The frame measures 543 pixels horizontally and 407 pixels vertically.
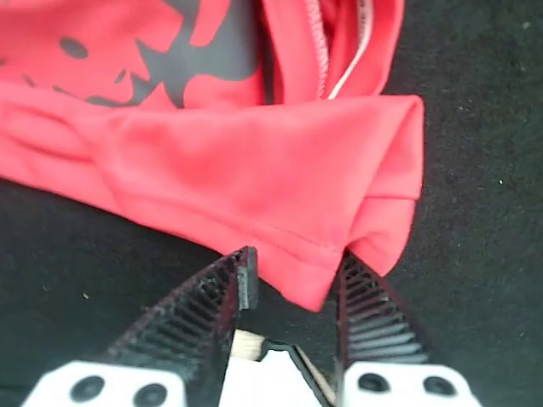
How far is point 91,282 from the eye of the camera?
19.8 cm

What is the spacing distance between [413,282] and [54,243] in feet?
0.582

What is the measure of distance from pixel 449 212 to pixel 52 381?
16.5 centimetres

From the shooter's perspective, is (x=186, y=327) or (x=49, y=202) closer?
(x=186, y=327)

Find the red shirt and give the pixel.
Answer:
(255, 178)

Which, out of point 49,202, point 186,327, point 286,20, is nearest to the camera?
point 186,327

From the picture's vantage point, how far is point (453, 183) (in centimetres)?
17.2

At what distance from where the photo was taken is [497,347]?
205mm

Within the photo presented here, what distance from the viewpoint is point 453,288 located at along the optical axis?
0.192 metres

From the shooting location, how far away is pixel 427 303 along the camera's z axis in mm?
196

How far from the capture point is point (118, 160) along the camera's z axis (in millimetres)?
153

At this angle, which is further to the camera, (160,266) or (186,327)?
(160,266)

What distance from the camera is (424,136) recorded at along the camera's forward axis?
0.542 feet

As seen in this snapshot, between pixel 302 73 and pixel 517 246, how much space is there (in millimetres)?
132

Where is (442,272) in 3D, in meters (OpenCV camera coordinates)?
(0.085, 0.034, 0.189)

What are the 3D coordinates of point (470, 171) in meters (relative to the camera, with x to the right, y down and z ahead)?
(0.088, -0.014, 0.170)

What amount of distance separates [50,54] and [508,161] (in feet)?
0.640

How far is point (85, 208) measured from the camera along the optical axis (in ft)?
0.601
